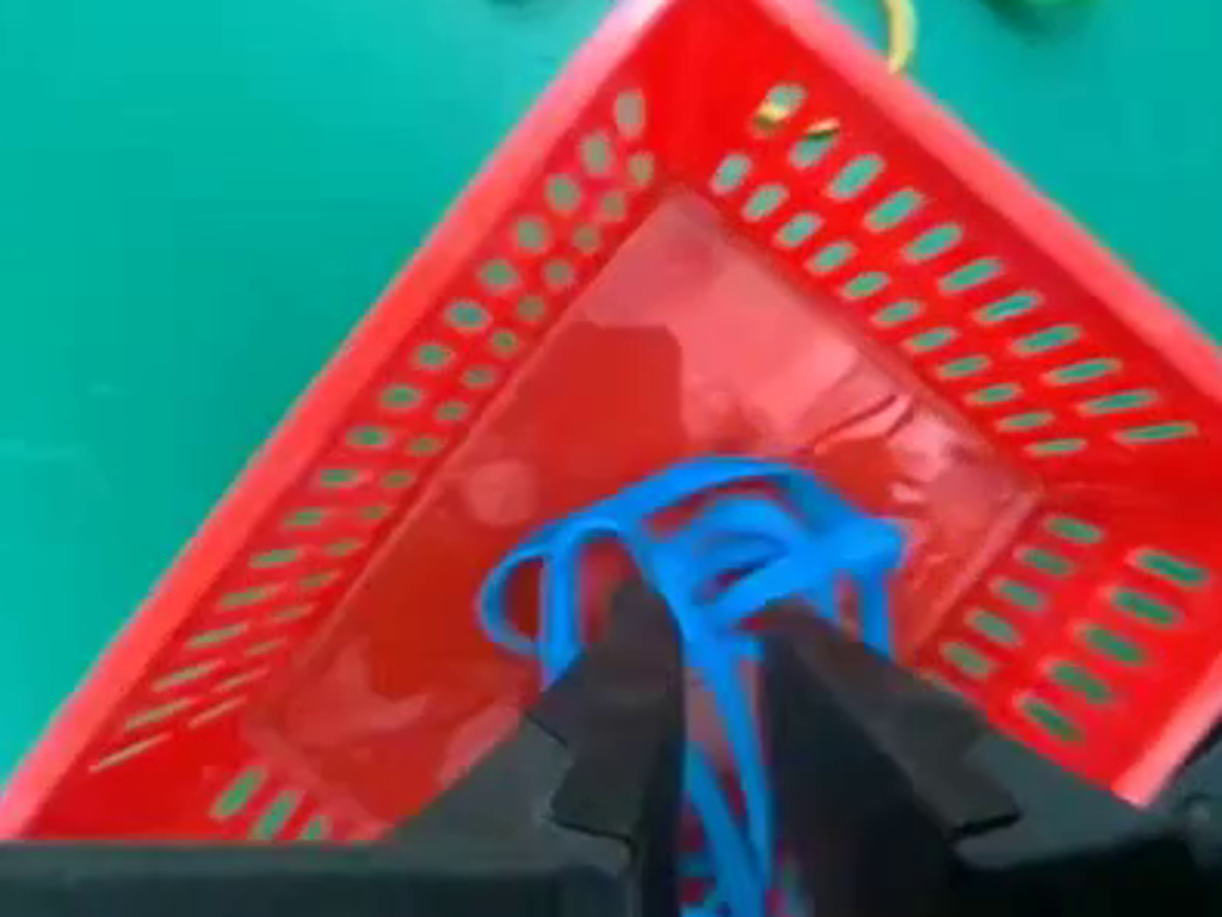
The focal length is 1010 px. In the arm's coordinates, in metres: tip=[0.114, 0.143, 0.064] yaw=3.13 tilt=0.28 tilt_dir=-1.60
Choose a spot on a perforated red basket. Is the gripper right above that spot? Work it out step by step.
Perforated red basket: pixel (624, 390)
Spot straight below the gripper: (687, 542)
Error right in the image ≈ -0.010 m
Error up in the image ≈ 0.026 m
Image right, in the arm's axes = (cos(yaw), sin(yaw)) = (cos(3.13), sin(3.13)) = (-1.000, 0.012)
Image up, in the arm's axes = (-sin(yaw), cos(yaw)) = (-0.012, -1.000)
Move = error right × image right + error up × image up = -0.010 × (-1.000, 0.012) + 0.026 × (-0.012, -1.000) = (0.010, -0.026) m
New position = tip + move = (0.114, 0.143) + (0.010, -0.026) = (0.124, 0.117) m
Distance to move = √(0.010² + (-0.026)²) = 0.028 m
Lined up (within 0.02 m)? 0.028 ≥ 0.02, so no
